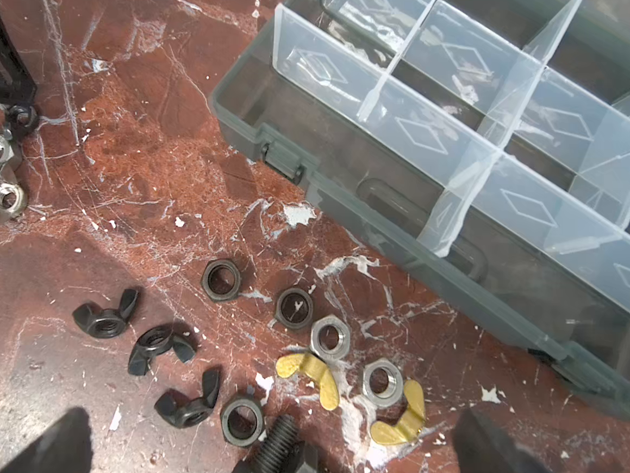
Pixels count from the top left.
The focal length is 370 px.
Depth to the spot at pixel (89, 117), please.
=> ~0.232 m
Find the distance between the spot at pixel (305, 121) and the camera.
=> ~0.256 m
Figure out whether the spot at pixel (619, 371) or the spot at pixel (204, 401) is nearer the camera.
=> the spot at pixel (204, 401)
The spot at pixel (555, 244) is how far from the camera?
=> ~0.248 m
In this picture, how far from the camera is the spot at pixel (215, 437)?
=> ~0.213 m
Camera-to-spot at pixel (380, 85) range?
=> ~0.213 m
